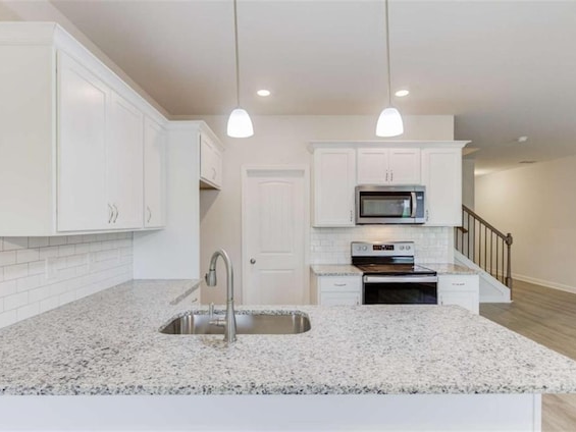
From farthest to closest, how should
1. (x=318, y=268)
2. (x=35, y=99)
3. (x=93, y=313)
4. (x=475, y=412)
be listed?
(x=318, y=268) > (x=93, y=313) > (x=35, y=99) > (x=475, y=412)

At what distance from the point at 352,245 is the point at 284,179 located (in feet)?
3.68

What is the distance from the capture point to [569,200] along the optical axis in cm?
631

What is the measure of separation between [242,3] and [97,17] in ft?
3.12

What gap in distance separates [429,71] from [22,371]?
3289 millimetres

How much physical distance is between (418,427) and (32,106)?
6.66 ft

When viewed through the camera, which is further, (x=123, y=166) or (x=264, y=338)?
(x=123, y=166)

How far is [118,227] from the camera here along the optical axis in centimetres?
204

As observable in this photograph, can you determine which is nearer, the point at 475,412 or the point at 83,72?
the point at 475,412

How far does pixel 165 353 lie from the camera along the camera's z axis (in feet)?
4.12

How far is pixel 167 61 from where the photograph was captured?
8.96ft

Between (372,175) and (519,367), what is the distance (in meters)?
2.74

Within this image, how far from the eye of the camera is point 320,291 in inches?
133

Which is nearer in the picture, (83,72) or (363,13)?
(83,72)

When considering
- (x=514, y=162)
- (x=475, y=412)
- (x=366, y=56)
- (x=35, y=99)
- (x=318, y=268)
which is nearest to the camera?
(x=475, y=412)

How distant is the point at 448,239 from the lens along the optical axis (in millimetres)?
4036

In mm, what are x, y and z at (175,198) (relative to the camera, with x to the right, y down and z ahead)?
(-962, -153, 2875)

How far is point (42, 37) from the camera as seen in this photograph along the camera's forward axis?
1.47 m

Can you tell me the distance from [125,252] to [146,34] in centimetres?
167

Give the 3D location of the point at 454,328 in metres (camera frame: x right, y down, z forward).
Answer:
(0.75, 0.51, 1.52)

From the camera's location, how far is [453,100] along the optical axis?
3.57 meters

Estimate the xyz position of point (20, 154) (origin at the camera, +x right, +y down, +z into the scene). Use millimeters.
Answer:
(-1182, -273, 1484)

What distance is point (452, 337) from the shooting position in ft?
4.60
